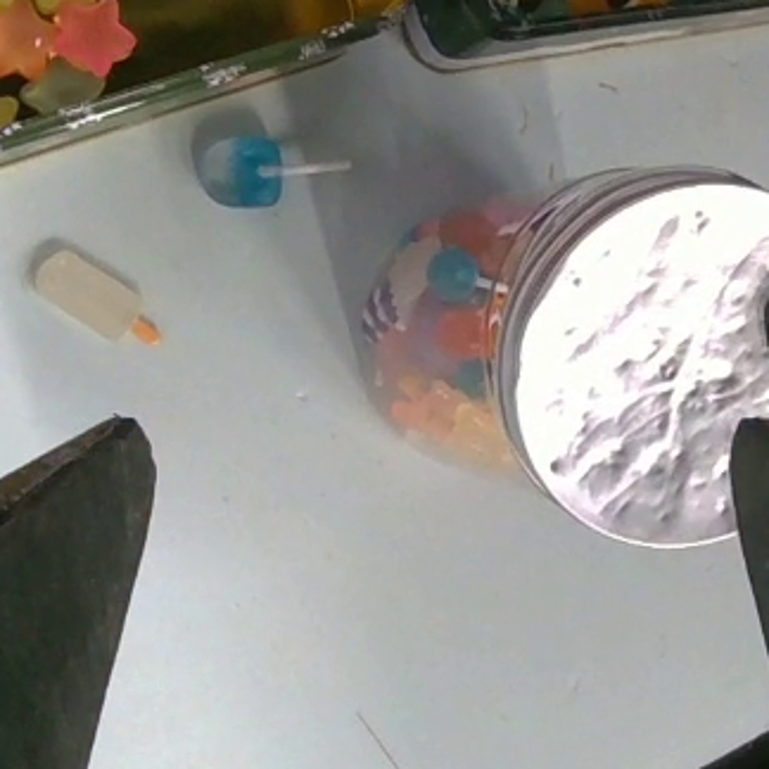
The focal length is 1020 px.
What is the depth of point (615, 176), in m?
0.230
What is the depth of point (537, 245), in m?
0.225
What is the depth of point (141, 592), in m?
0.282
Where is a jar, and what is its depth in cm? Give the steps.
Location: (568, 364)
Endpoints: (543, 491), (697, 169)
Apparent size = sqrt((697 - 543)^2 + (491 - 169)^2) = 357 px
Actual size: about 7.6 cm
Distance = focal length * actual size / apparent size = 1020 * 7.6 / 357 = 21.7 cm
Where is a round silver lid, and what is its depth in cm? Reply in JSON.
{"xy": [644, 364], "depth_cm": 22.2}
